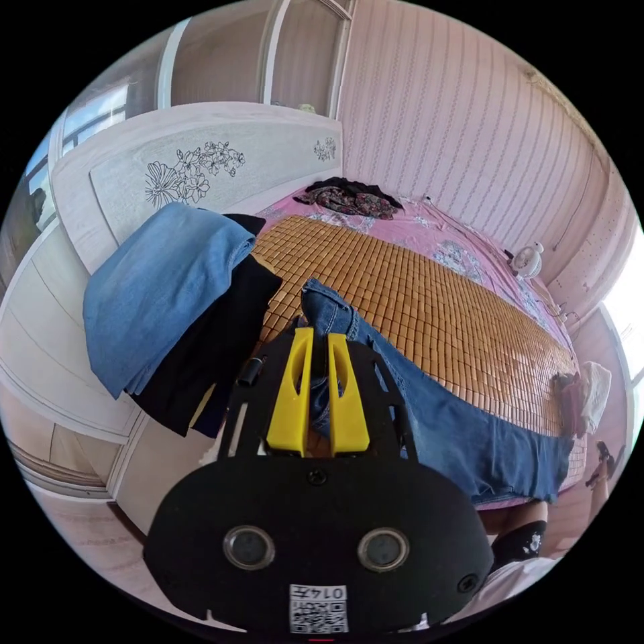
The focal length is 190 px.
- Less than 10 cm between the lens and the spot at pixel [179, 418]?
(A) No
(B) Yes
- A
